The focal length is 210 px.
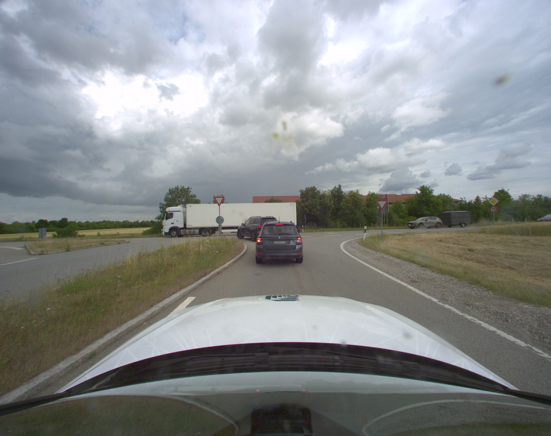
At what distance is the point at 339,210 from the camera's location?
1820 inches

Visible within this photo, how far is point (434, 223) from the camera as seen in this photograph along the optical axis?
94.1 feet

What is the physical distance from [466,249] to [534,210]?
5653 centimetres

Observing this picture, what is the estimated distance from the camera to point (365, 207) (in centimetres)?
4332

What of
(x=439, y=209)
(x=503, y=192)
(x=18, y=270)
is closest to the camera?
(x=18, y=270)

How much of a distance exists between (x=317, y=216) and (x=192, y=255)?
32.9 meters

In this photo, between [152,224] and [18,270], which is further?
[152,224]

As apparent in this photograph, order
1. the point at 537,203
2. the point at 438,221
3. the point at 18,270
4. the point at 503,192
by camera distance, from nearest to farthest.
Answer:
the point at 18,270 → the point at 438,221 → the point at 537,203 → the point at 503,192

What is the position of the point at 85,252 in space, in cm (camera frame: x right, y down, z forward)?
(-1076, 195, 1147)

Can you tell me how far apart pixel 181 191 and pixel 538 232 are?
41438mm

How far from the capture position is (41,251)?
11.2 m

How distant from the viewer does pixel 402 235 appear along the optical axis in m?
16.5

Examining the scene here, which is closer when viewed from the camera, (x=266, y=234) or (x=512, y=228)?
(x=266, y=234)

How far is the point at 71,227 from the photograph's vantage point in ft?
112

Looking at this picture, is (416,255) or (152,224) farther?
(152,224)

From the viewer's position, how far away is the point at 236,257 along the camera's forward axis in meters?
7.83

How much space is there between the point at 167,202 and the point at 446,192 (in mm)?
60879

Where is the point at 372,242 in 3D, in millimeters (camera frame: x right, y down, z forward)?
(5465, 1471, 12105)

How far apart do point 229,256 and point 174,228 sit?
2064 cm

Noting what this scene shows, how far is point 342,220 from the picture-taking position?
137ft

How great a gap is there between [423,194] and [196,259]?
48.1 metres

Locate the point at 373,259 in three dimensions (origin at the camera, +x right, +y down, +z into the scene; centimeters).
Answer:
(360, 160, 788)

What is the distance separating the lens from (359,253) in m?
9.15
